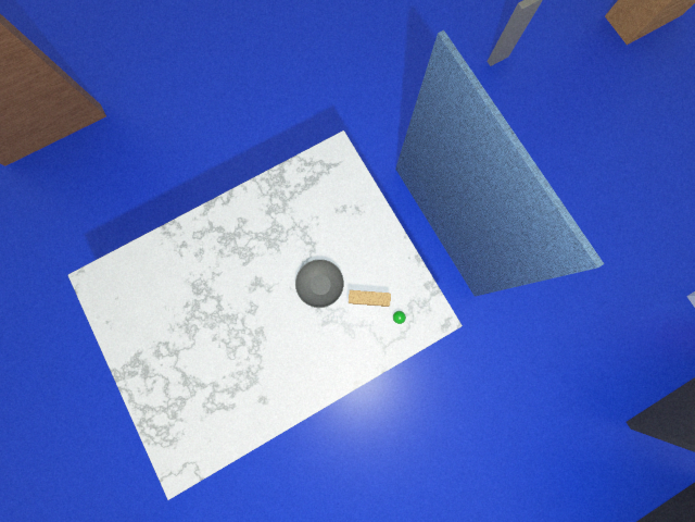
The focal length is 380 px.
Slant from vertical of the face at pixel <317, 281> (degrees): 88 deg
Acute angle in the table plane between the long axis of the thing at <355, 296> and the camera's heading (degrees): 87 deg
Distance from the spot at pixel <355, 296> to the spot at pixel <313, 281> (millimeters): 150 mm
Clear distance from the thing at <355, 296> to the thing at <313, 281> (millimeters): 17 mm
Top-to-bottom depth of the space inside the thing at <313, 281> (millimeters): 37 mm
